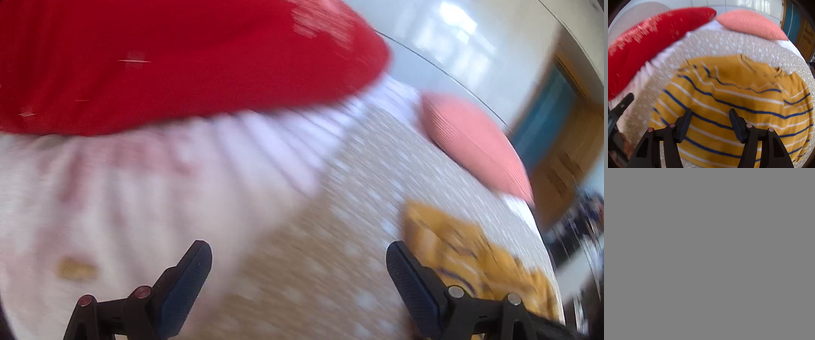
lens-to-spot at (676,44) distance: 31 centimeters
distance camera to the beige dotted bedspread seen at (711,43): 27 centimeters
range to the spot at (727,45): 26 centimeters
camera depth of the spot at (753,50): 24 centimeters
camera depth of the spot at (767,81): 14 centimeters
